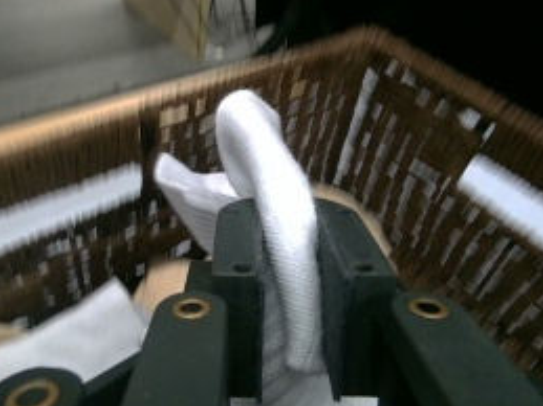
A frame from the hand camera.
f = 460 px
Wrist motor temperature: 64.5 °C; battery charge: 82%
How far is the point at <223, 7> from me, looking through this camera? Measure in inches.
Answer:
roughly 66.1 inches
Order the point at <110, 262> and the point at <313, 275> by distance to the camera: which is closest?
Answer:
the point at <313, 275>
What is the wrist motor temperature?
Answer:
64.5 °C
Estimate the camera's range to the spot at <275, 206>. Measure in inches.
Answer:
roughly 3.8 inches
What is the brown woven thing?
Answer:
It is a wicker-style basket.
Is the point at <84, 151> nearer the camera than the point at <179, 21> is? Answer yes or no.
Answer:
yes
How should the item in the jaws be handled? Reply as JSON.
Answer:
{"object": "white fabric item", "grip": "firm but gentle", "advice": "Lift it slowly clear of the basket so it doesn't snag on the weave."}
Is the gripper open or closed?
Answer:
Closed on something
